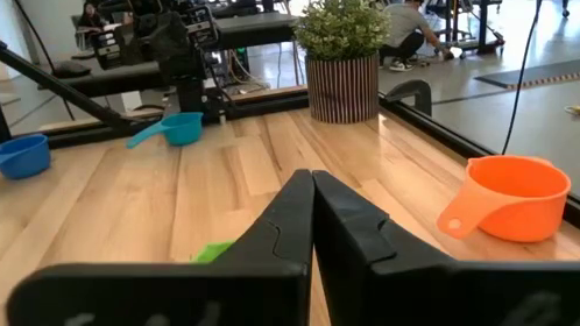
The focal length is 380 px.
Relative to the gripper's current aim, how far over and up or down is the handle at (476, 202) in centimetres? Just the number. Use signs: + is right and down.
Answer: (+16.3, +12.9)
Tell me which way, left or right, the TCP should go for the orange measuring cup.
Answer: right
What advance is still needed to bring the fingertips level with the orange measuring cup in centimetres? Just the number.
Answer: 18.1
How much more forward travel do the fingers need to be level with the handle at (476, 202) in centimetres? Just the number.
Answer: 18.9
